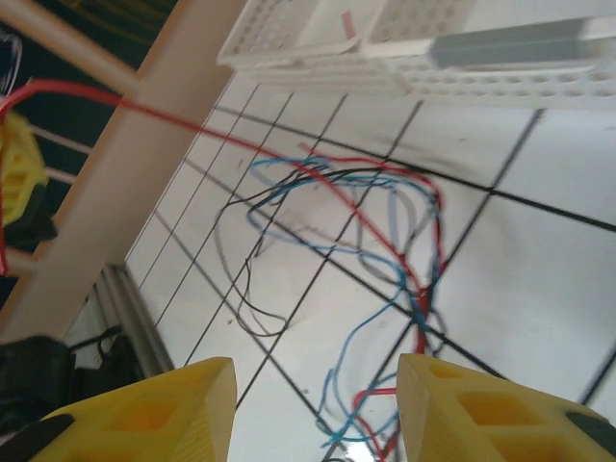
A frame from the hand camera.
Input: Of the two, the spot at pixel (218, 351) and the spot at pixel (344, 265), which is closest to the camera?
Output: the spot at pixel (344, 265)
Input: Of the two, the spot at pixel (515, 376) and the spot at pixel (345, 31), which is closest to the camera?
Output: the spot at pixel (515, 376)
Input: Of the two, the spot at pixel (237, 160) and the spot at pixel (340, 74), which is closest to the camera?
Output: the spot at pixel (340, 74)
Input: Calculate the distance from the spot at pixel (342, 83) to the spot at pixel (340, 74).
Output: 1.8 cm
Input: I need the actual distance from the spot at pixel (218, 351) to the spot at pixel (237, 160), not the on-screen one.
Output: 25.1 cm
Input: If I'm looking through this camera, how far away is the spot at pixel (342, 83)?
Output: 37.2 cm
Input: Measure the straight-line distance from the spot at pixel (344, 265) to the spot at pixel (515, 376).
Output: 14.8 cm
